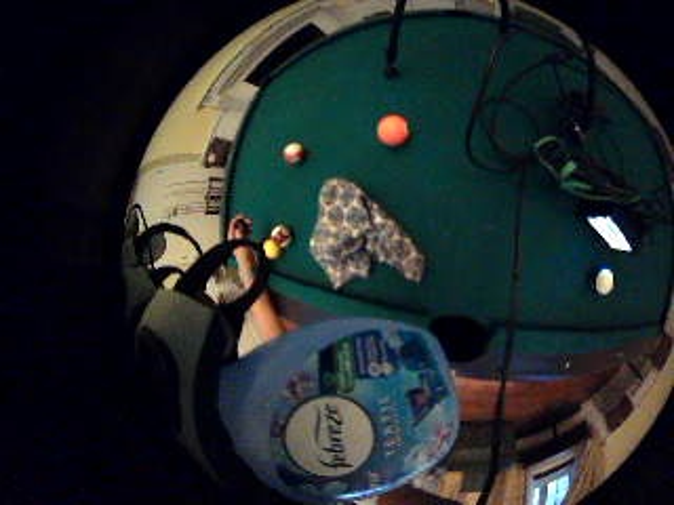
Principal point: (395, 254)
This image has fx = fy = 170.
> Which is closer to the camera if you compare the point at (289, 268) and the point at (531, 226)?
The point at (531, 226).
> Please give distance of the point at (289, 268) from the point at (279, 255).
62 mm.
> Which is the more faraway one, the point at (506, 139) or the point at (279, 255)?
The point at (279, 255).
> I want to know how far the point at (449, 158) is from the camera.
259 mm.
> Does the point at (371, 156) sit beyond the 700 mm mark from the camera? Write 1 for yes and 0 for no.
0
